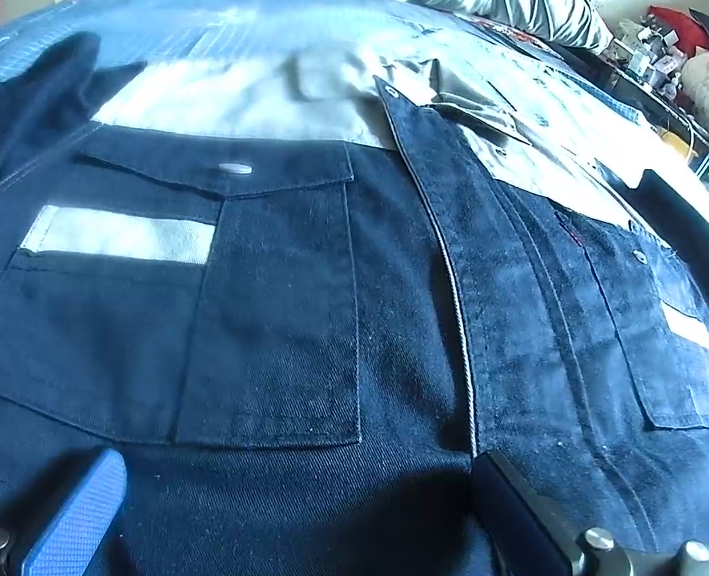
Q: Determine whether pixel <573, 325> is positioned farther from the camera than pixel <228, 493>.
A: Yes.
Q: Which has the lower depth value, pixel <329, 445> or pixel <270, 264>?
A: Pixel <329, 445>.
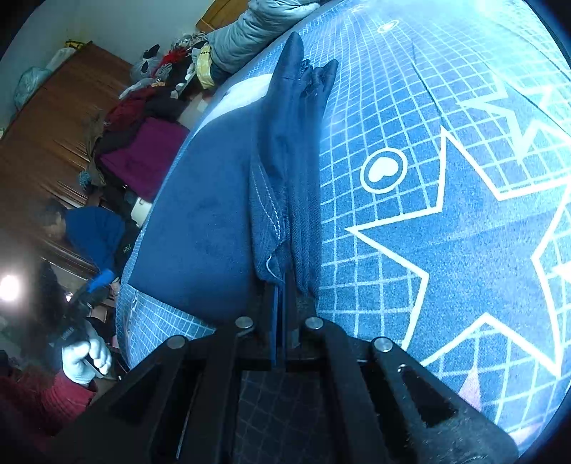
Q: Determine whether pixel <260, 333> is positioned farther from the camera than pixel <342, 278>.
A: No.
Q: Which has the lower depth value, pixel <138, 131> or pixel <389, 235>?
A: Pixel <389, 235>.
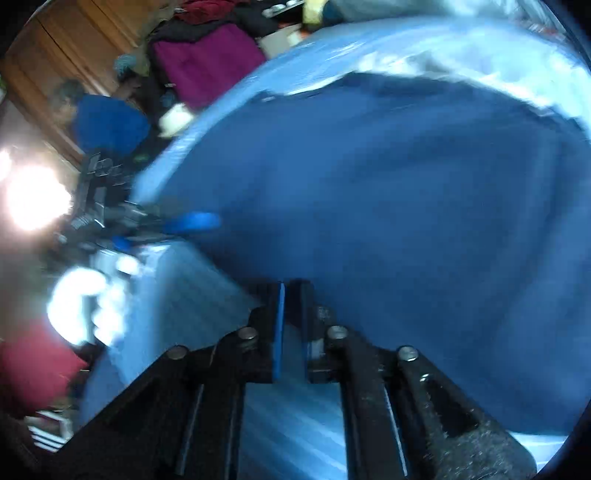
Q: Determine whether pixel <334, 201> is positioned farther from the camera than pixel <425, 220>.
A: Yes.
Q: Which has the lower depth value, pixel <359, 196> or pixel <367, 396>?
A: Pixel <367, 396>.
